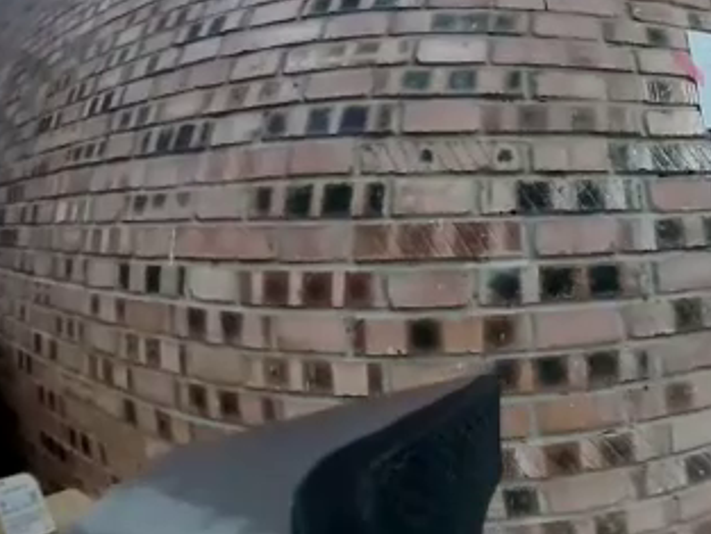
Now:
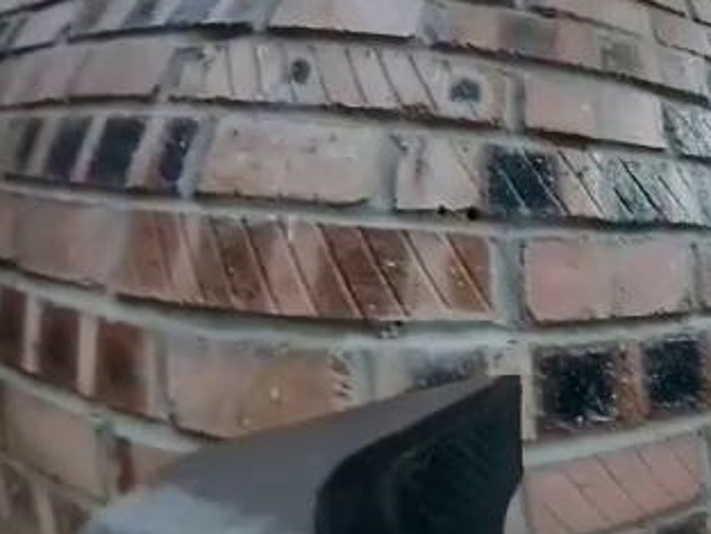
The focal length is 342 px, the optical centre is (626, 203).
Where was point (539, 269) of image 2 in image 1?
[541, 234]
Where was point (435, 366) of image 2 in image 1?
[501, 273]
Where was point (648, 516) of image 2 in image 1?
[588, 345]
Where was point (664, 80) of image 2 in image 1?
[610, 127]
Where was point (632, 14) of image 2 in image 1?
[593, 83]
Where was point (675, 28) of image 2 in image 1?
[624, 84]
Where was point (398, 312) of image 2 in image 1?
[486, 253]
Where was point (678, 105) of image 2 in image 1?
[618, 140]
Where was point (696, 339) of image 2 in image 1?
[616, 265]
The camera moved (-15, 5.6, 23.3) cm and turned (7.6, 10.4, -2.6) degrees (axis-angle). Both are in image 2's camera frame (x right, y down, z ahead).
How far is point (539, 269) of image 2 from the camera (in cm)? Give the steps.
Same point in image 1: (541, 234)
Lens distortion: small
Corrected for the turn = (541, 234) rotated by (-7.6, -10.4, 2.6) degrees = (466, 279)
Parallax in x = 466 - 539 = -73 px
Pixels from centre = 466 - 626 = -160 px
Depth = (focal length * move right - pixels from centre * move ahead) / parallax = (342 * (-15) - (-160) * 23.3) / (-73) = (-5130 - (-3728)) / (-73) = -1402 / (-73) = 19.2 cm
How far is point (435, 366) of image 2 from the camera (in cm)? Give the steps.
Same point in image 1: (501, 273)
Lens distortion: too large to triangulate
Depth by eye: about 14.9 cm
